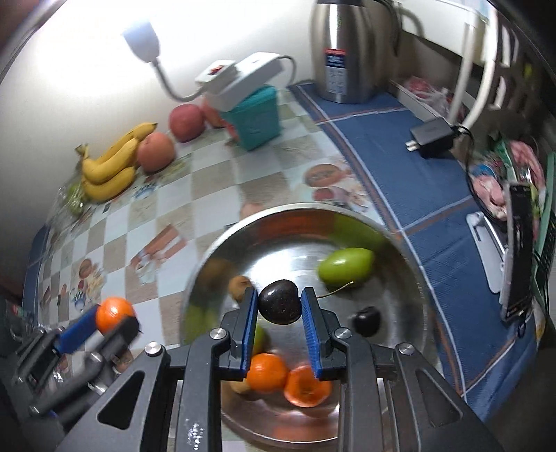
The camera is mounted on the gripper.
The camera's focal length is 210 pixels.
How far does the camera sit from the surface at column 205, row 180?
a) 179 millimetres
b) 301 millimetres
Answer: b
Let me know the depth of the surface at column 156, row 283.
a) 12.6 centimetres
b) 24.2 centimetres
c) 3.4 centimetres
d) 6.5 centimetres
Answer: b
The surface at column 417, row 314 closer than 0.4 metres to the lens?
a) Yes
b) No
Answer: a
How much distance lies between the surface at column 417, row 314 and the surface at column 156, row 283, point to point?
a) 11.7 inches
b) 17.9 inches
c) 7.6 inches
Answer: a
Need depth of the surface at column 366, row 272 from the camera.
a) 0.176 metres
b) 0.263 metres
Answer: a
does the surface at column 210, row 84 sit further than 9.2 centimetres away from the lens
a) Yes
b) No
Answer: a
